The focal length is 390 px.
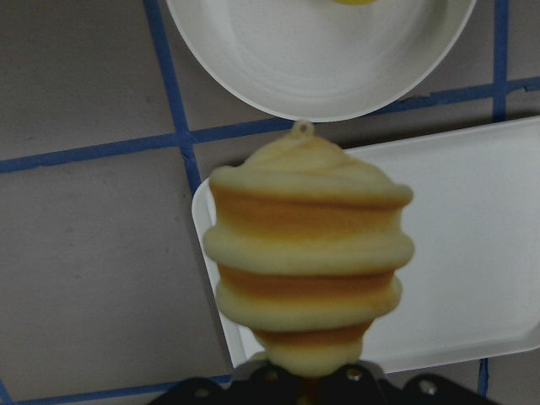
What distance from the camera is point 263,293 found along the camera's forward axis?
0.341ft

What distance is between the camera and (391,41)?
0.894 ft

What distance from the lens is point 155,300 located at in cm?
35.2

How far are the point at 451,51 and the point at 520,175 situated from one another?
115 millimetres

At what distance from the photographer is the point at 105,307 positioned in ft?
1.16

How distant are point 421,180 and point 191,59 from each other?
198mm

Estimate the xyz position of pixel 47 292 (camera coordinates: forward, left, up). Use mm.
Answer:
(347, 198, -80)

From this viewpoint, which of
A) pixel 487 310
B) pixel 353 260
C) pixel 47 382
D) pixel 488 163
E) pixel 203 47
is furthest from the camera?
pixel 47 382

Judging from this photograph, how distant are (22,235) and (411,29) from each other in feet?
1.12

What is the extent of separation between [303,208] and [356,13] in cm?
21.8

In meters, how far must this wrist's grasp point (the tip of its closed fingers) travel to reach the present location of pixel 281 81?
0.19

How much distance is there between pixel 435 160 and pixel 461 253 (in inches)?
3.52

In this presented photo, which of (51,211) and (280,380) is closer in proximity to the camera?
(280,380)

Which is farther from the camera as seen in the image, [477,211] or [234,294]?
[477,211]

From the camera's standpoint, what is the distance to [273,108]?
26.8cm

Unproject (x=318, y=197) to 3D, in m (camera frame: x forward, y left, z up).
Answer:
(0.100, -0.012, 0.001)

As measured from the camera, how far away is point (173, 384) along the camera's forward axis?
38.7 centimetres

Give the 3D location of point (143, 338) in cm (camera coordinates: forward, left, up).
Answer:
(36.7, 12.0, -12.8)

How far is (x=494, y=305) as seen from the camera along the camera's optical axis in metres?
0.36

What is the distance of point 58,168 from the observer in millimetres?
306

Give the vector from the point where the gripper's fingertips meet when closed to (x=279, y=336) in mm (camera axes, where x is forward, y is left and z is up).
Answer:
(-50, 10, 20)

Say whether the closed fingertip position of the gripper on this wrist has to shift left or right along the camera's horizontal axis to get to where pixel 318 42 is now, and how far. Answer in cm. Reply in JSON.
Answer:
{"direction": "right", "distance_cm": 2.1}

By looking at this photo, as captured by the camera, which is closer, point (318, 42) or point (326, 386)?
point (326, 386)

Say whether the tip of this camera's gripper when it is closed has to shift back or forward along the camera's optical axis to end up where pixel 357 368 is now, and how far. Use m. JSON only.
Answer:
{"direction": "back", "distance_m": 0.045}

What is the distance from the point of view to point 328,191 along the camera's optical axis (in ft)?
0.33

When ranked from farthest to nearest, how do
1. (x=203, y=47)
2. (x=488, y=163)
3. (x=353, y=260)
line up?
1. (x=488, y=163)
2. (x=203, y=47)
3. (x=353, y=260)

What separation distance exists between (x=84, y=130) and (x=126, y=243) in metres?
0.10
